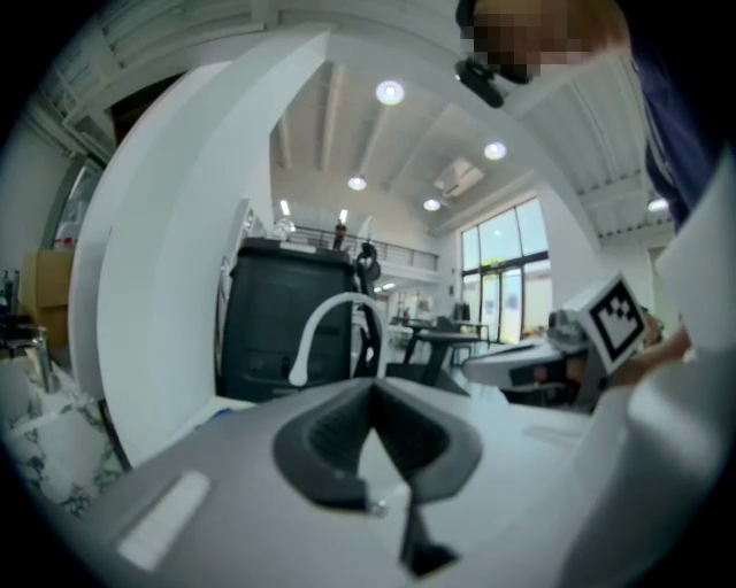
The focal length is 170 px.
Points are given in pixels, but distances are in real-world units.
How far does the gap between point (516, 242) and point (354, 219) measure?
5251 millimetres

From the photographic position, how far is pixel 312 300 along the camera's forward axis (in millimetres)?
651

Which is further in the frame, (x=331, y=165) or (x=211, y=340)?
(x=331, y=165)

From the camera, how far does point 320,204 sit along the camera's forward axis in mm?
5443

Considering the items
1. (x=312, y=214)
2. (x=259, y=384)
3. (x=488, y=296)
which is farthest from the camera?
(x=312, y=214)

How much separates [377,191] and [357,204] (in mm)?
1052

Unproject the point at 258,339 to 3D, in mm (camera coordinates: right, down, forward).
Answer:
(-410, 166, 566)

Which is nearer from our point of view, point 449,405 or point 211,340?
point 449,405

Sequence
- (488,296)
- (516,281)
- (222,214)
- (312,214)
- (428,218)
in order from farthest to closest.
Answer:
(428,218) > (312,214) > (488,296) > (516,281) > (222,214)

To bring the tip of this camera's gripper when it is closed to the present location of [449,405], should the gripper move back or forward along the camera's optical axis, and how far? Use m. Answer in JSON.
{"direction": "back", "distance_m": 0.049}

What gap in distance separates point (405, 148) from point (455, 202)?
2.617 metres

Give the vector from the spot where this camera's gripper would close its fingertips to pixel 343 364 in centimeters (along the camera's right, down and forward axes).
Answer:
(-11.9, 24.4, 58.9)

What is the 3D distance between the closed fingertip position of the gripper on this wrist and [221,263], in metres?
0.534

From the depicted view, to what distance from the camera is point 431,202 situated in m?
5.299

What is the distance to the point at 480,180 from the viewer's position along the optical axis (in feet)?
14.354

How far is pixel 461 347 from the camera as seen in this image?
7.182 ft

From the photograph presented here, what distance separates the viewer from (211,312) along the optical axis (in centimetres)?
37.5

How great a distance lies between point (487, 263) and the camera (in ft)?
16.368

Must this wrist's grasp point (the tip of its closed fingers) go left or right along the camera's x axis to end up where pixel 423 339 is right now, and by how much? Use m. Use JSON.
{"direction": "right", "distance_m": 0.192}

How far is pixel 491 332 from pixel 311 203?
7.182 meters

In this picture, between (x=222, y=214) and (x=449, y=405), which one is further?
(x=222, y=214)

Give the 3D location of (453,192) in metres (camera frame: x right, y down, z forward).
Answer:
(2.873, -3.506, 5.072)

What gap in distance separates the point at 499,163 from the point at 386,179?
3.722 m

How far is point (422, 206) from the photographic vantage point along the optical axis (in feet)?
20.992

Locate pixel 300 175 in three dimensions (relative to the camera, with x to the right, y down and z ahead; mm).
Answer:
(-2371, -4144, 5059)

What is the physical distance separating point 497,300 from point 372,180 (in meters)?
5.890

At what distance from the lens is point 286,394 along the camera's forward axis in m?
0.577
